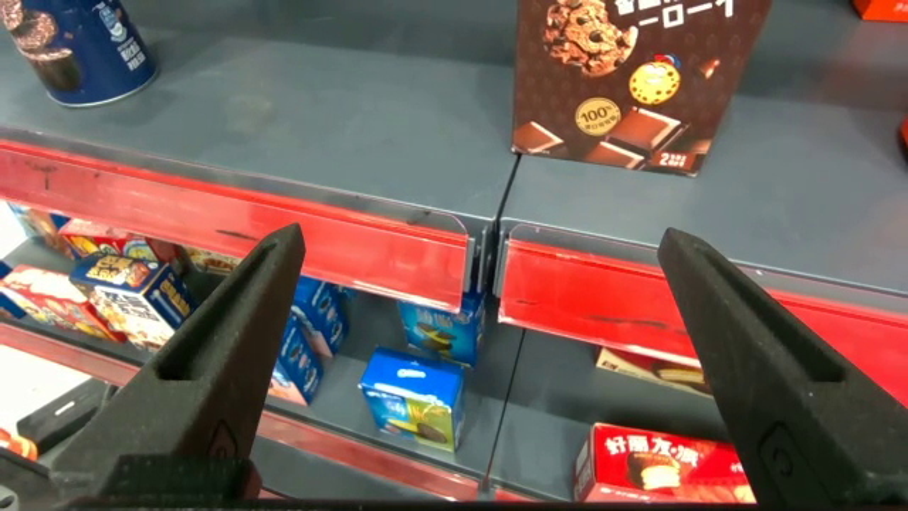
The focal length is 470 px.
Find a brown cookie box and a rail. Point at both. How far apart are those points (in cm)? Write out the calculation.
Brown cookie box: at (640, 71), depth: about 19.8 cm
Rail: at (355, 226), depth: about 23.5 cm
Difference in the image plane: about 14.5 cm
Depth difference = 23.5 - 19.8 = 3.7 cm
Total distance = sqrt(difference in the image plane^2 + depth difference^2) = sqrt(14.5^2 + 3.7^2) = 15.0 cm
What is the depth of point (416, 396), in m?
0.449
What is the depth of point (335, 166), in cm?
24.9
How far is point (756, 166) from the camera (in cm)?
22.9
